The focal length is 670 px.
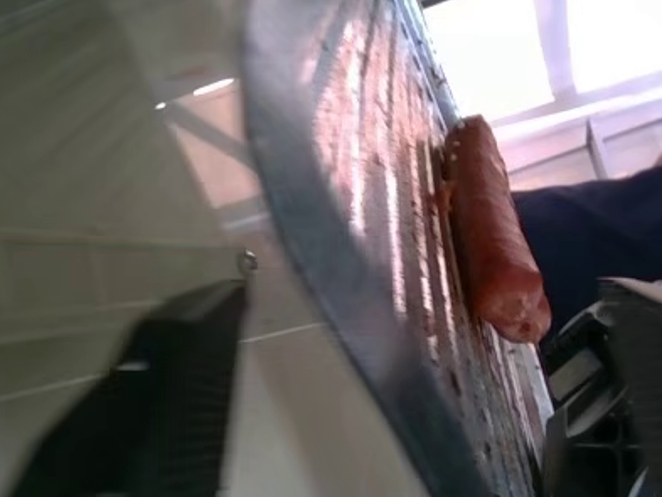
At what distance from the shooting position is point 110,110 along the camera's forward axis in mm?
211

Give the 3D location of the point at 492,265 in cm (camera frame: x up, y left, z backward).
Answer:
(-0.4, -3.7, -15.0)

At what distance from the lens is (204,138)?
0.27m

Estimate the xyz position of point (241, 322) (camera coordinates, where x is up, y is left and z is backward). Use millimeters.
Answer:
(-11, 13, -100)

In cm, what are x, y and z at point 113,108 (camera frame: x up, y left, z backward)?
(4.4, 6.9, -21.3)

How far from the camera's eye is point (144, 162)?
0.22 metres

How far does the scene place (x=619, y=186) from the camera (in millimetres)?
796

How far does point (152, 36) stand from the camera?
0.25 meters

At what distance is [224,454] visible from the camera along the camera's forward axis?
0.290 feet

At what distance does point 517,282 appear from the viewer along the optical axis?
14.6cm

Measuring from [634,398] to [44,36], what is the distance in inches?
7.04

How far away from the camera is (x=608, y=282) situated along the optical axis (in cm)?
10.3

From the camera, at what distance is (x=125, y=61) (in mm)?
228
